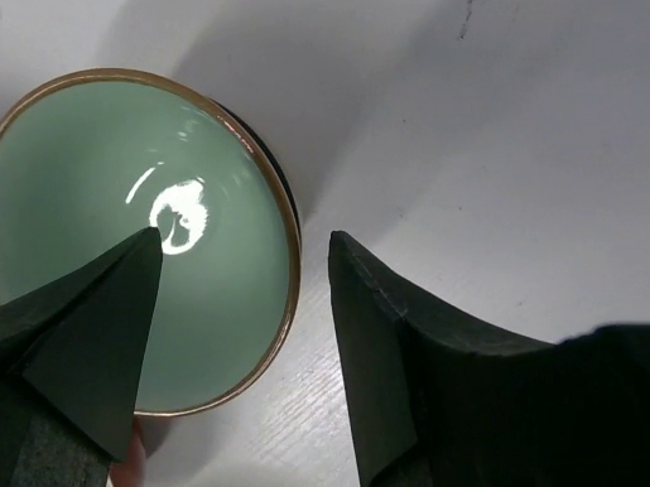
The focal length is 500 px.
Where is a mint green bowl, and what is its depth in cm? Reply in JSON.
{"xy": [124, 172], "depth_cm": 18.6}
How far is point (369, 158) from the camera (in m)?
0.22
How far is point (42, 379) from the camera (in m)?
0.07
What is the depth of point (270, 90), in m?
0.22
